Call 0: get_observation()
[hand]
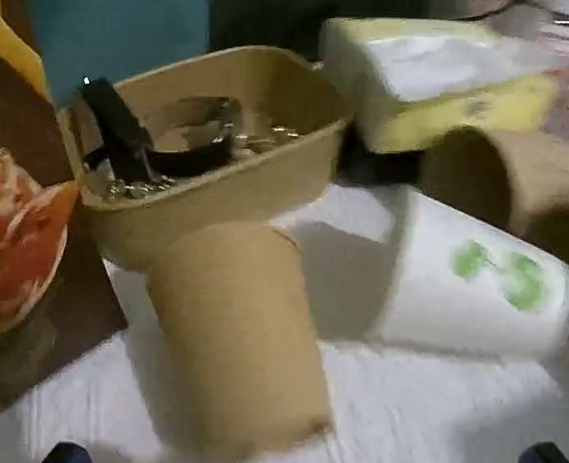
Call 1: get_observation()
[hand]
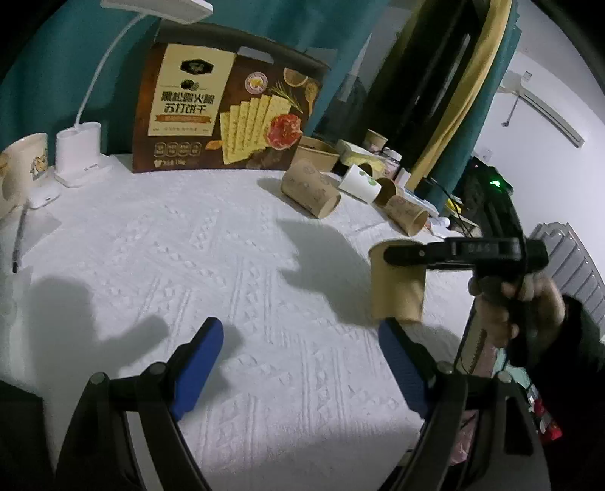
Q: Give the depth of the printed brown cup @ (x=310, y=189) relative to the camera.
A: It's roughly 0.363 metres from the lens.
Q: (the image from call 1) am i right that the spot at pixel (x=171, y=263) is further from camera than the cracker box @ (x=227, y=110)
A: No.
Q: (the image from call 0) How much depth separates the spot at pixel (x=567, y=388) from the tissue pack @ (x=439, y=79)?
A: The gap is 0.034 metres.
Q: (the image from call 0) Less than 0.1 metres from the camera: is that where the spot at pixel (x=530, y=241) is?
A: No.
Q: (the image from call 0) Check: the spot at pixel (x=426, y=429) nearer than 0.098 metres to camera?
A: No.
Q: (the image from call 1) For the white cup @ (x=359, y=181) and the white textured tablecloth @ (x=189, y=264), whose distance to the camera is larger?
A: The white cup is the more distant one.
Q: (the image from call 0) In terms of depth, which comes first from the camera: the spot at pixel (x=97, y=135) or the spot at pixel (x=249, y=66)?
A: That would be the spot at pixel (x=97, y=135).
